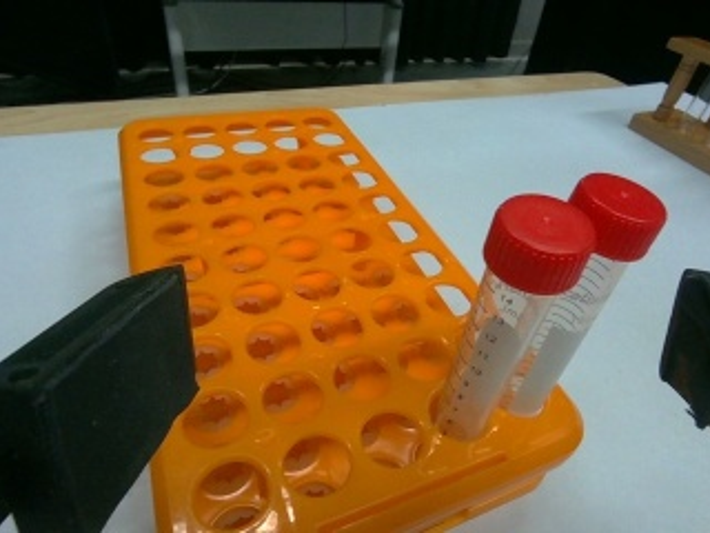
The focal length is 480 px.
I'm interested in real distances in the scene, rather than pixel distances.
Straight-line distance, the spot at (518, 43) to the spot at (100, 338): 294.3cm.
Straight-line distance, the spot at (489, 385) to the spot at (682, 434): 14.1cm.
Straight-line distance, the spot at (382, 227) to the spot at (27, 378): 17.0cm.
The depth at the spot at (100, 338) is 6.2cm.
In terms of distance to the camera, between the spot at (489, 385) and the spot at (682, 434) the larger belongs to the spot at (682, 434).
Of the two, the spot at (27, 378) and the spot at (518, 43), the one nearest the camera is the spot at (27, 378).
